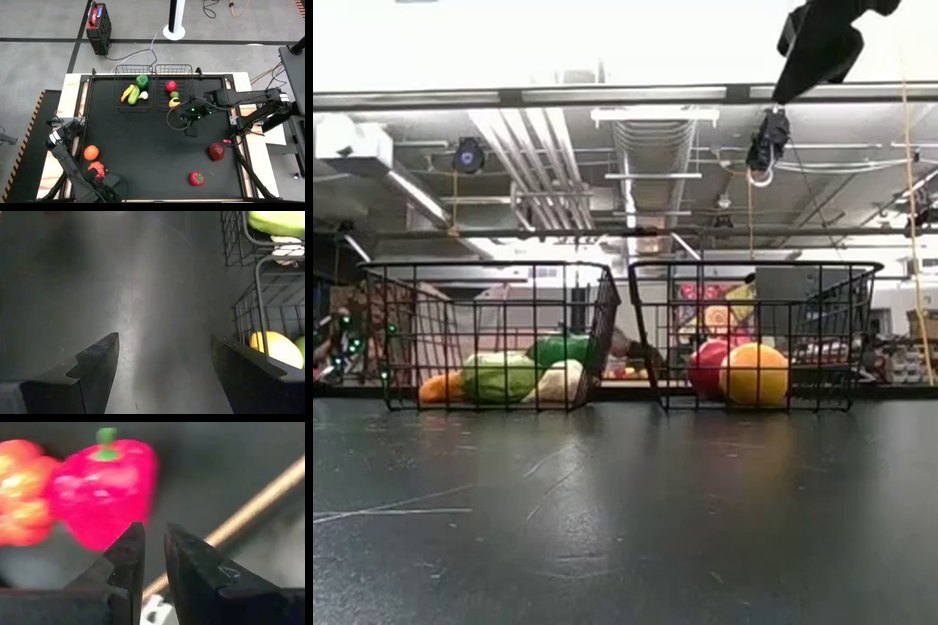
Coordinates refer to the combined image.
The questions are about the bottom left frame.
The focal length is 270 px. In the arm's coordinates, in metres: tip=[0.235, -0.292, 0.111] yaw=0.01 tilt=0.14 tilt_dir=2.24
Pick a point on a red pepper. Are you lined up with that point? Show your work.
Red pepper: at (104, 490)
Where the gripper would land: (154, 490)
Offset right in the picture ~ -0.031 m
Offset up in the picture ~ 0.003 m
Picture right, in the arm's axes = (cos(yaw), sin(yaw)) = (cos(0.01), sin(0.01)) = (1.000, 0.010)
Picture up, in the arm's axes = (-sin(yaw), cos(yaw)) = (-0.010, 1.000)
Move = offset right * picture right + offset up * picture up = -0.031 * (1.000, 0.010) + 0.003 * (-0.010, 1.000) = (-0.031, 0.003) m
New position = tip + move = (0.235, -0.292) + (-0.031, 0.003) = (0.204, -0.289) m
Distance to move = sqrt((-0.031)**2 + 0.003**2) = 0.031 m
Lined up (within 0.02 m)? 0.031 >= 0.02, so no
